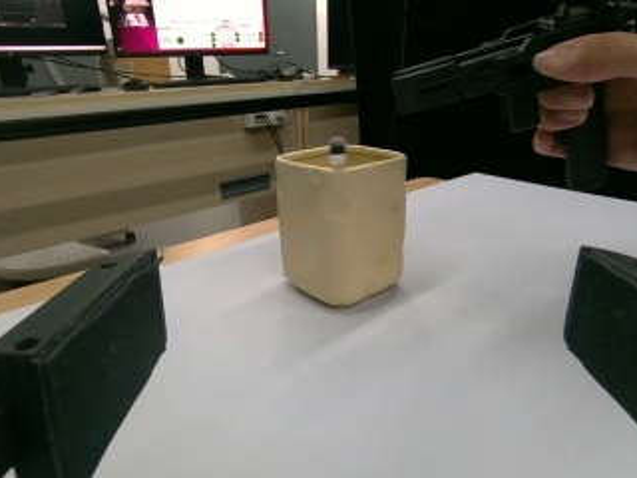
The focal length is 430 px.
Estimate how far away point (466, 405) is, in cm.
23.2
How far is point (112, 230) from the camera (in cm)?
140.0
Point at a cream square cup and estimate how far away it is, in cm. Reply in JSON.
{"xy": [341, 204], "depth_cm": 29.3}
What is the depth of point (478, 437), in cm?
21.2
